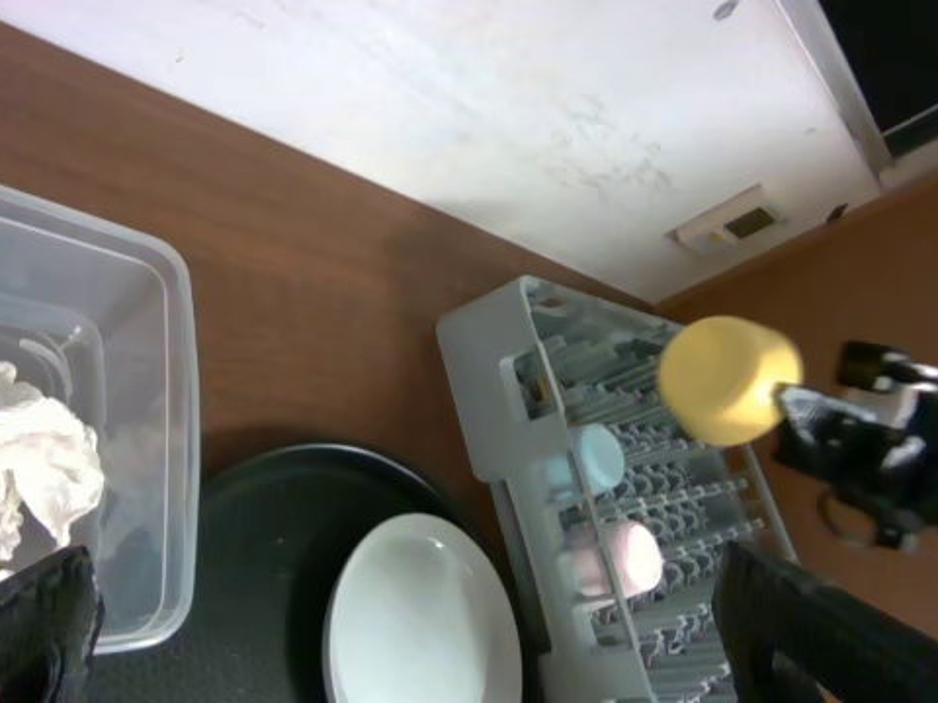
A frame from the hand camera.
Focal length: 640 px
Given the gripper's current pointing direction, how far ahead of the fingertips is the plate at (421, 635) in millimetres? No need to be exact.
251

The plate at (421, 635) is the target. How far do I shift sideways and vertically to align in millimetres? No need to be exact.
right 7, then down 314

